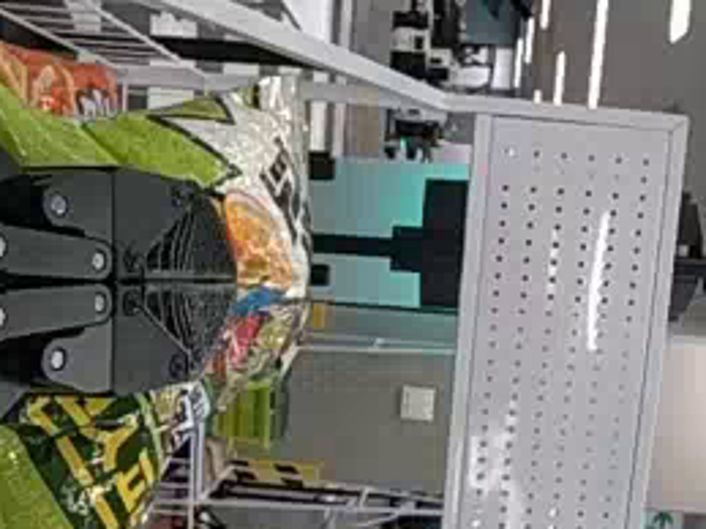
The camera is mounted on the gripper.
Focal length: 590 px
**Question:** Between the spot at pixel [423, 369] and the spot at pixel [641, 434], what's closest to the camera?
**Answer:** That's the spot at pixel [641, 434].

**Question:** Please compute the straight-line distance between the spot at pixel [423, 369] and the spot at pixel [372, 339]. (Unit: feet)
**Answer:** Estimated: 0.8 ft.

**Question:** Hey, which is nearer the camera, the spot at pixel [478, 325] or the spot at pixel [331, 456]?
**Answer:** That's the spot at pixel [478, 325].

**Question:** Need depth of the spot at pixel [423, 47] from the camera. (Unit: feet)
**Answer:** Looks like 24.8 ft.

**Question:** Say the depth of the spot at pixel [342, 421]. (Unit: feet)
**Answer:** That's 7.6 ft.

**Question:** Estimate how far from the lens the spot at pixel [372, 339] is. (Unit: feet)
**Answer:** About 7.1 ft.

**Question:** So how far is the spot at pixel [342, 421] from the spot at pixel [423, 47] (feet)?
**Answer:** Just about 20.8 ft.

